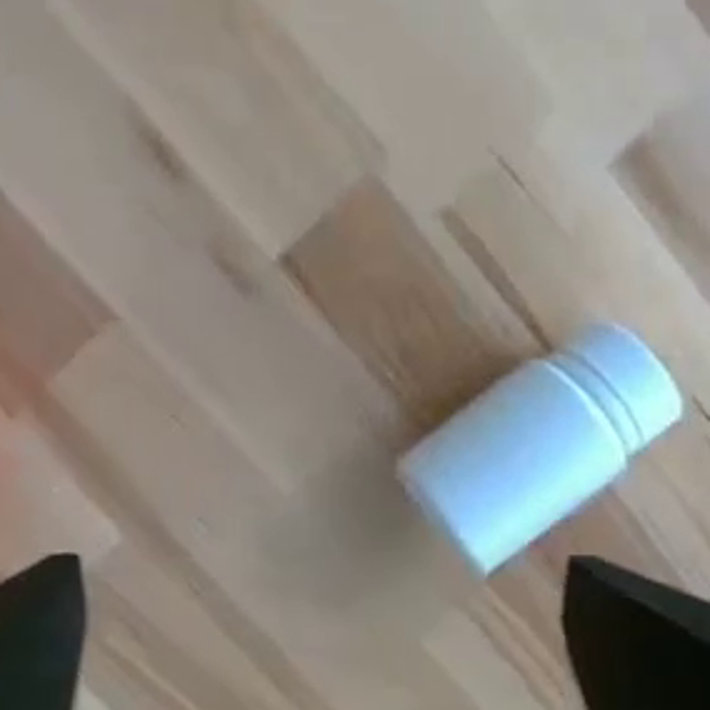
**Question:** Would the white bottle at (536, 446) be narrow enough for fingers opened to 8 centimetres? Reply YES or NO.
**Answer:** YES.

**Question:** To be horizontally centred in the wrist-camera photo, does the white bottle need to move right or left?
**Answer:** left

